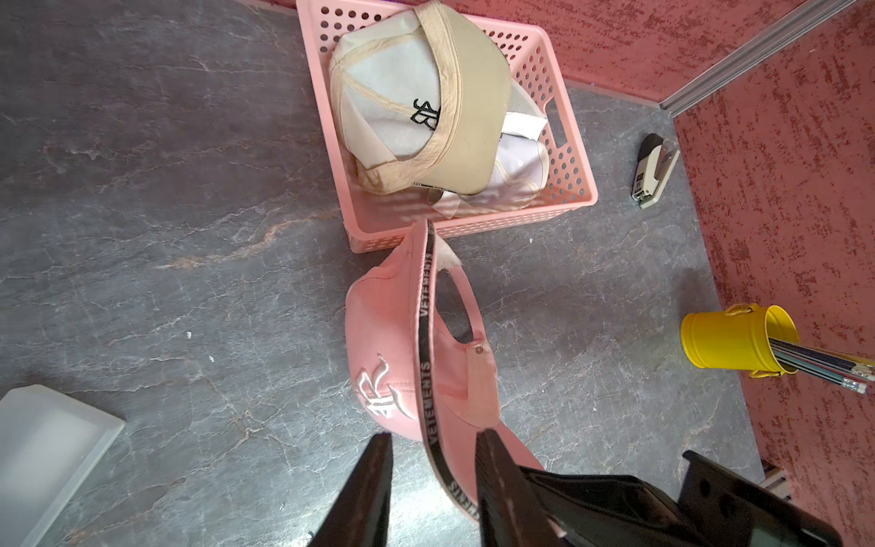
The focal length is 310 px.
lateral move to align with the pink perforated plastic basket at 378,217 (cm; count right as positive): -7
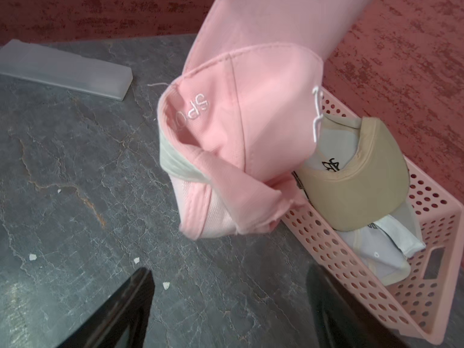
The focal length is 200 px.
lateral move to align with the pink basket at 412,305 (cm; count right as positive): +24
